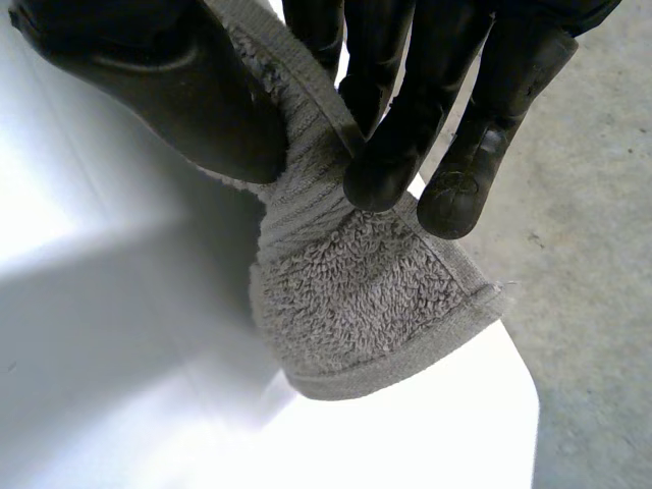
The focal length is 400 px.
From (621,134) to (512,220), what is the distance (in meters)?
0.175

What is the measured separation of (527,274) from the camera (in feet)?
2.052

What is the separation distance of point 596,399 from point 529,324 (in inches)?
5.82

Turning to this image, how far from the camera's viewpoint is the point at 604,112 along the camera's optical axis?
52.9cm

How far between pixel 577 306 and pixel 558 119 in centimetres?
27.7

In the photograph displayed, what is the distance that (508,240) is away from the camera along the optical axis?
62.8 cm

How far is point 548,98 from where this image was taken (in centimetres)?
55.7

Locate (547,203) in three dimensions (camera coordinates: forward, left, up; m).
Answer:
(0.588, -0.332, 0.056)

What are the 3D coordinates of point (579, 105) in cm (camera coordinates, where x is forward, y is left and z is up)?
(54.1, -35.0, 18.5)

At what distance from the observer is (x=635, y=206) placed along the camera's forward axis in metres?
0.535

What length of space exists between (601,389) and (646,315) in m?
0.137

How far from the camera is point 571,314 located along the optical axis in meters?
0.606

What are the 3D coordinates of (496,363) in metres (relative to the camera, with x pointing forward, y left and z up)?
(0.568, -0.248, -0.174)

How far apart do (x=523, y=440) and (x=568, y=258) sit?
0.266 meters

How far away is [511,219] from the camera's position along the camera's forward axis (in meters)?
0.618

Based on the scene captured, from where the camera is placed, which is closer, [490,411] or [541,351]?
[490,411]

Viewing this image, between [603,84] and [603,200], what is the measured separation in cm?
15.4

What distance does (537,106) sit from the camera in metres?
0.566

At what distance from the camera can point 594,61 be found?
522 millimetres
